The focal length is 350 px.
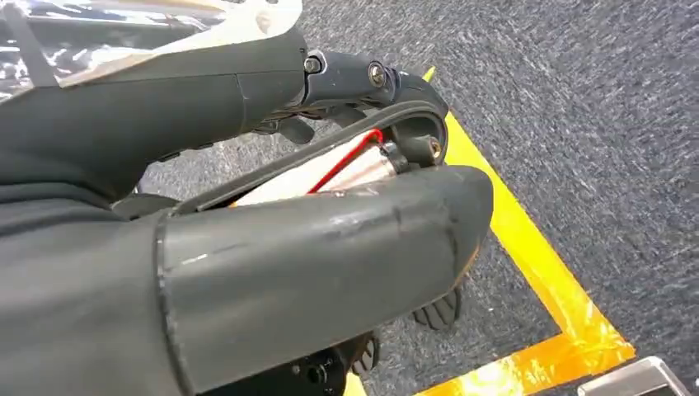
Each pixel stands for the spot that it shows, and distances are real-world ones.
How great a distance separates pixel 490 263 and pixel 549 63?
0.330m

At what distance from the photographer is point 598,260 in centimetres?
50.0

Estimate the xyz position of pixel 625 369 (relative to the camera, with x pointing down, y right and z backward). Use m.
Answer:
(0.228, 0.363, -0.470)

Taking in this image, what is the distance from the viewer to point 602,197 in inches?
19.72

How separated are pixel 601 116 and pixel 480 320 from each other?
0.360m

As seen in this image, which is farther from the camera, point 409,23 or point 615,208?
point 409,23

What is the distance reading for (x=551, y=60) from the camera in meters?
0.548

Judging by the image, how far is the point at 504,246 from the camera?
0.568 metres

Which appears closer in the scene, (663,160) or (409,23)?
(663,160)

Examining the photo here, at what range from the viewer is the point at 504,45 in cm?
59.1

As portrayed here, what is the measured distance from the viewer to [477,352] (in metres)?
0.580

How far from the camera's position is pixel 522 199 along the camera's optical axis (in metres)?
0.561

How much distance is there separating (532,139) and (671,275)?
0.257m

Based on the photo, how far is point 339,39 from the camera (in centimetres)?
79.7

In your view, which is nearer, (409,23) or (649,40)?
(649,40)

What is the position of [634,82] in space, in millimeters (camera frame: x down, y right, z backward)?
(-164, 389, -487)

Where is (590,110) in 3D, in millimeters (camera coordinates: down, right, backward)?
(-131, 346, -515)

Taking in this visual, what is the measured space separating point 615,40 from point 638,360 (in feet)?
1.460

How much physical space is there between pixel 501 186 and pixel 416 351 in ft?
1.082

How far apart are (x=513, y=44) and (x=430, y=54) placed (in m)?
0.148

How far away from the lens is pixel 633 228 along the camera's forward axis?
479 millimetres
